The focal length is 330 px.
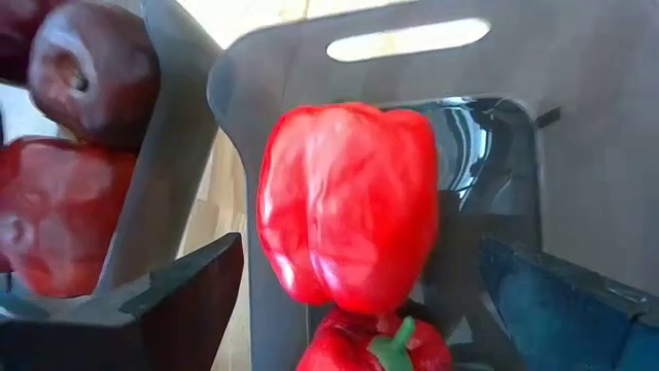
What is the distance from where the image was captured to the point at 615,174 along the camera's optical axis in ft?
0.520

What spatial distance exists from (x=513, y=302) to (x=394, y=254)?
0.115 feet

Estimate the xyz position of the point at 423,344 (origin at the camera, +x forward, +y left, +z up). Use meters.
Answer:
(0.147, -0.041, -0.069)

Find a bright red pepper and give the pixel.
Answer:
(345, 196)

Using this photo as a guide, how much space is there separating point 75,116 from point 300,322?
156mm

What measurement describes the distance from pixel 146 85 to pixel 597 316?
0.577ft

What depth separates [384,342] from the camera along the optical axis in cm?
13.8

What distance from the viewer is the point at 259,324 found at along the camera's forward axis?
0.204 meters

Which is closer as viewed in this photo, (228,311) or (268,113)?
(228,311)

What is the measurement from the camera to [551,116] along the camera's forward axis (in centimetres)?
16.5

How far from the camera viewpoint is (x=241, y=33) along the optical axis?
8.14 inches

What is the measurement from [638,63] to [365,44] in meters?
0.132

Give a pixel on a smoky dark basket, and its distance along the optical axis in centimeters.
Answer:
(577, 124), 16.3 centimeters

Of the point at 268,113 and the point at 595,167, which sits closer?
the point at 595,167

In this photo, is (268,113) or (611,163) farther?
(268,113)

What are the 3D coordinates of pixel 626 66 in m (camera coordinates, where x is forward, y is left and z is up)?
(0.158, -0.141, 0.059)

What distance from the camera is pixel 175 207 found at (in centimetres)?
20.2

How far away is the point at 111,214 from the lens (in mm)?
164

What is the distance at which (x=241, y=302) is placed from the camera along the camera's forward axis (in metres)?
0.207
